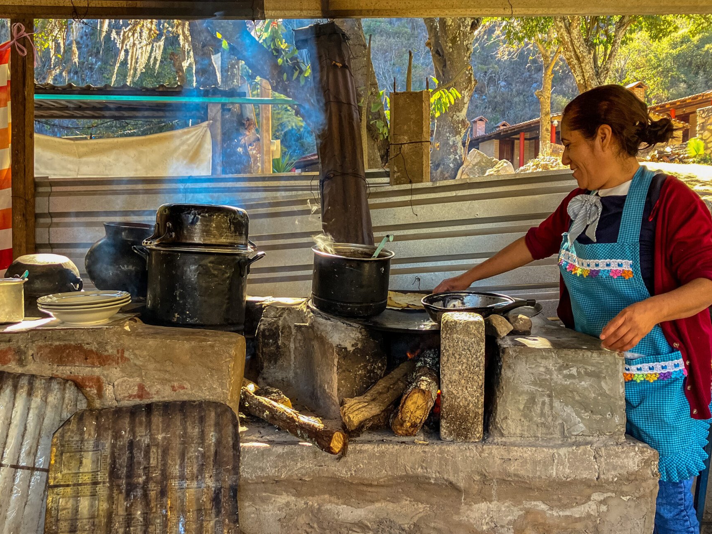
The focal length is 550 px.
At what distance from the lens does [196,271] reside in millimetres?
2693

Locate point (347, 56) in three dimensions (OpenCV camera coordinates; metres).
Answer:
(-0.07, -1.59, 4.10)

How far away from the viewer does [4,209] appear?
4704 mm

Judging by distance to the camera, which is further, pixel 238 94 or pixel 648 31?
pixel 648 31

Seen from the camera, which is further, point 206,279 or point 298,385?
point 298,385

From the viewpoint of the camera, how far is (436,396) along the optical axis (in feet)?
8.59

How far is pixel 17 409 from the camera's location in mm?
2364

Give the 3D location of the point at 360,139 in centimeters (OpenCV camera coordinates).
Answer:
(4, -97, 414)

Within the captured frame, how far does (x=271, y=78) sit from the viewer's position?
5800 mm

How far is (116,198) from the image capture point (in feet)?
20.8

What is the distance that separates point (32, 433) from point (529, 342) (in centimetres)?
226

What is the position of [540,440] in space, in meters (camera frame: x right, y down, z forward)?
(0.83, 0.78, 2.53)

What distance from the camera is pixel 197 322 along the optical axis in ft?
9.02

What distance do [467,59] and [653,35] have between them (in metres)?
8.55

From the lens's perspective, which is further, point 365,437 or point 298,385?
point 298,385

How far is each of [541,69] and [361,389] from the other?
45591 mm

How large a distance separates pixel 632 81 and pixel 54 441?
26.1 meters

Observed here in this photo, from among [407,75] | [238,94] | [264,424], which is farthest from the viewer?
[238,94]

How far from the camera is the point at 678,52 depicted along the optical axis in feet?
110

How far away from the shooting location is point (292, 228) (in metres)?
6.36

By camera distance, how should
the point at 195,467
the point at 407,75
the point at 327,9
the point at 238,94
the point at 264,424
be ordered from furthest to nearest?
1. the point at 238,94
2. the point at 407,75
3. the point at 327,9
4. the point at 264,424
5. the point at 195,467

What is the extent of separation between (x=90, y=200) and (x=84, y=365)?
14.5 feet

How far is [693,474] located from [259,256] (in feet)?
7.40
